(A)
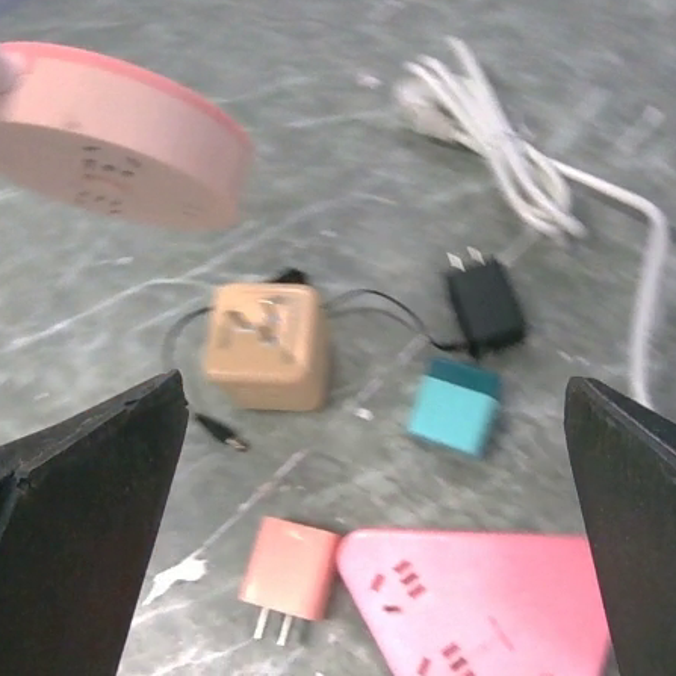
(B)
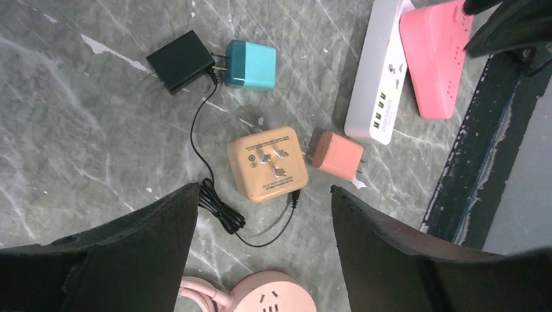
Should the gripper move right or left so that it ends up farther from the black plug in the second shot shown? right
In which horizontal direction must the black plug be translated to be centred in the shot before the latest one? left
